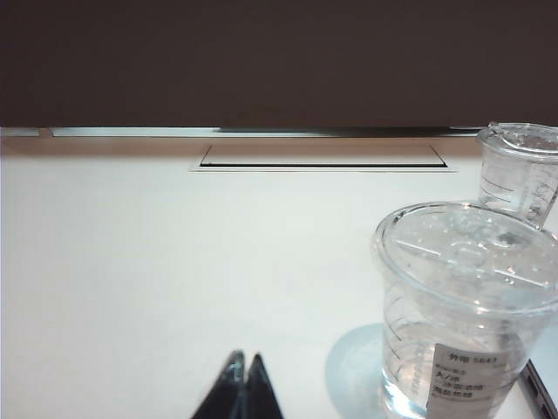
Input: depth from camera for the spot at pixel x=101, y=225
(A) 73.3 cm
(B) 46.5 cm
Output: (B)
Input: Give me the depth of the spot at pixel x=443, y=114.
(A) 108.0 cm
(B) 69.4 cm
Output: (B)
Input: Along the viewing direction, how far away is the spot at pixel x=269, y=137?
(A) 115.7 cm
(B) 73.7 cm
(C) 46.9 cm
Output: (B)
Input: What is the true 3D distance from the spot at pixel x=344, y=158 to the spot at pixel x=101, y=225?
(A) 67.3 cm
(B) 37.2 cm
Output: (B)
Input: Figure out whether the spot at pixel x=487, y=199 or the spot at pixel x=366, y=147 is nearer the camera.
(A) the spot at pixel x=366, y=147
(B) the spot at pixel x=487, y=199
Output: (B)
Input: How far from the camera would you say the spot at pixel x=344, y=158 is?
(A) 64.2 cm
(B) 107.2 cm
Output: (A)
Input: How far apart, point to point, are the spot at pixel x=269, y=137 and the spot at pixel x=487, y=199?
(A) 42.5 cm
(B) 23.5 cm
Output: (A)
